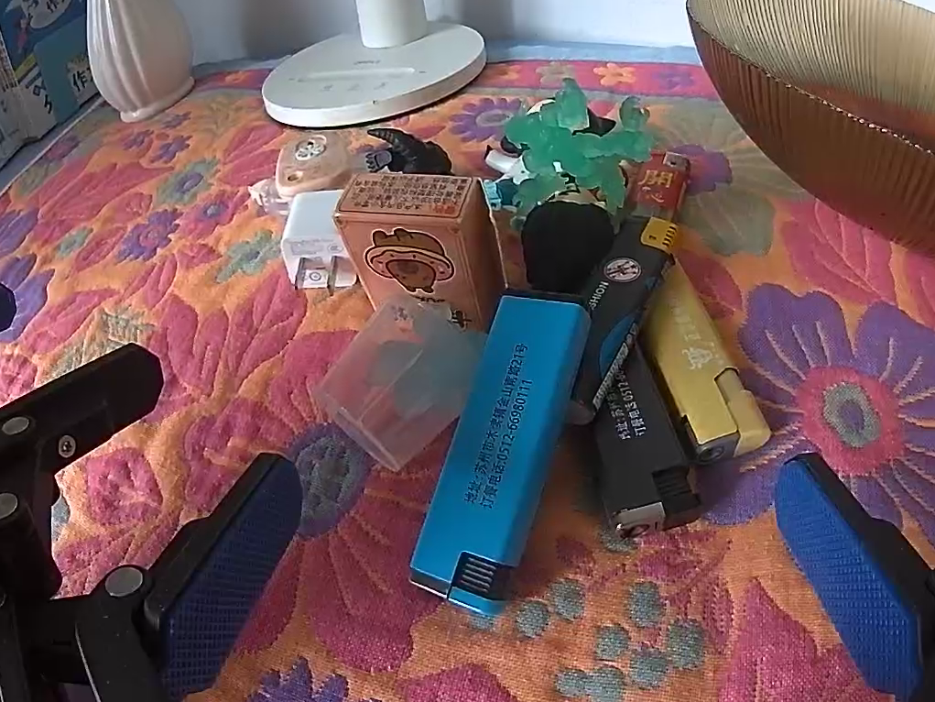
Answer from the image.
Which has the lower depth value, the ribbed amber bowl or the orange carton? the orange carton
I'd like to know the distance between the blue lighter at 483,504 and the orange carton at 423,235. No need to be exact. 3 inches
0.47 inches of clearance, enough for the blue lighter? nope
